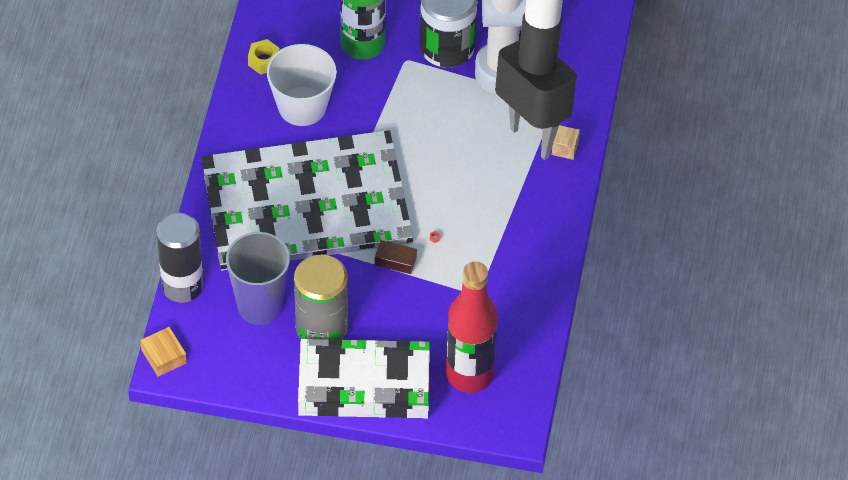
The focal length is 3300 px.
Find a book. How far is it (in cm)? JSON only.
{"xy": [310, 195], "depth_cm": 426.5}
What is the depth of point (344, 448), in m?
5.116
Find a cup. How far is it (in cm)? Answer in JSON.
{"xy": [301, 82], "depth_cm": 436.8}
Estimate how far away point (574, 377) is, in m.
5.194
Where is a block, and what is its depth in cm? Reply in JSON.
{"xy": [163, 351], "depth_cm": 412.0}
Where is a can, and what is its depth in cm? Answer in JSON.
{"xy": [321, 298], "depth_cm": 405.5}
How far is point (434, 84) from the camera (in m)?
4.385
